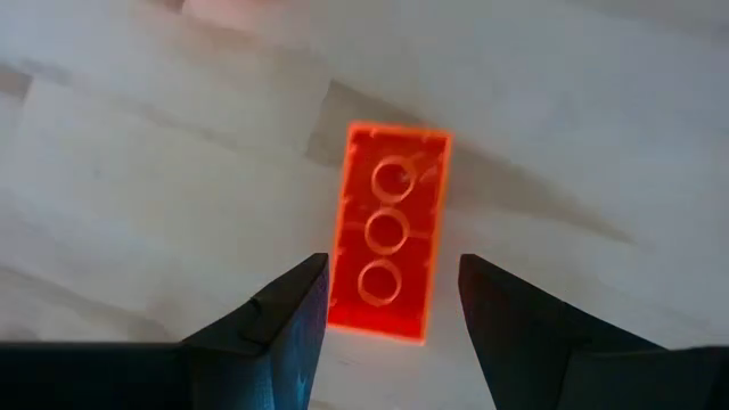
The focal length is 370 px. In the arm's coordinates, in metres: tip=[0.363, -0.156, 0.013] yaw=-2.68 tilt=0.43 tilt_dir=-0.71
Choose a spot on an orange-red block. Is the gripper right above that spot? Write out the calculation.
Orange-red block: pixel (388, 232)
Going straight down, the gripper lands at: (402, 270)
Gap right in the image ~ -0.004 m
Gap up in the image ~ 0.012 m
Image right, in the arm's axes = (cos(yaw), sin(yaw)) = (cos(-2.68), sin(-2.68)) = (-0.895, -0.445)
Image up, in the arm's axes = (-sin(yaw), cos(yaw)) = (0.445, -0.895)
Move = gap right * image right + gap up * image up = -0.004 * (-0.895, -0.445) + 0.012 * (0.445, -0.895) = (0.009, -0.009) m
Goal = tip + move = (0.363, -0.156) + (0.009, -0.009) = (0.372, -0.165) m
Length of the move = sqrt(0.009**2 + (-0.009)**2) = 0.013 m
Lined up (within 0.02 m)? 0.013 < 0.02, so yes
